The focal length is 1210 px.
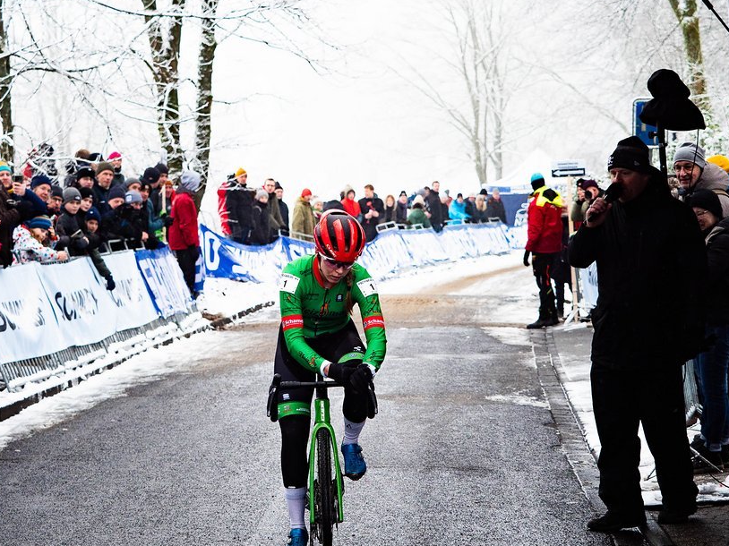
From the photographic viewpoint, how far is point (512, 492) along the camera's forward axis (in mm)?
8151

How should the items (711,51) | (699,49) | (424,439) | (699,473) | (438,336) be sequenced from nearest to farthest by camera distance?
1. (699,473)
2. (424,439)
3. (438,336)
4. (699,49)
5. (711,51)

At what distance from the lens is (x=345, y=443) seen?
21.0 feet

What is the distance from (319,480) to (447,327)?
43.6 feet

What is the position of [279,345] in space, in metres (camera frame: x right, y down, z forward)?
(-0.46, 0.39, 6.55)

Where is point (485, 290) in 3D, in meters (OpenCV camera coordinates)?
(2.68, 0.38, 26.85)

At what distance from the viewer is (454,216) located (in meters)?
42.1

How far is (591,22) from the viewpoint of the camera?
31469mm

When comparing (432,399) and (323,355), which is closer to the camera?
(323,355)

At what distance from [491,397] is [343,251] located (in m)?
6.46

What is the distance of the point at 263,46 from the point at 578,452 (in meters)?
15.6

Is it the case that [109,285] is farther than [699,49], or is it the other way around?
[699,49]

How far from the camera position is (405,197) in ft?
124

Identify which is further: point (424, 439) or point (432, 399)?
point (432, 399)

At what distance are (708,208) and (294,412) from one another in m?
3.57

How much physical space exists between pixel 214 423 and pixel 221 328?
8835 millimetres

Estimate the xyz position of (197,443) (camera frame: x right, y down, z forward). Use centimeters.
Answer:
(-136, 139, 988)

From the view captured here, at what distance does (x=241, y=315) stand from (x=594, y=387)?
48.4 ft

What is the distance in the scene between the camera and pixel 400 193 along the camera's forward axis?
3837cm

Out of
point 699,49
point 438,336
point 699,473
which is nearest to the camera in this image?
point 699,473

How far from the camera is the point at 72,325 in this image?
14.0m

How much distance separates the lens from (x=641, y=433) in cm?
965

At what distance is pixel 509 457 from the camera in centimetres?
932
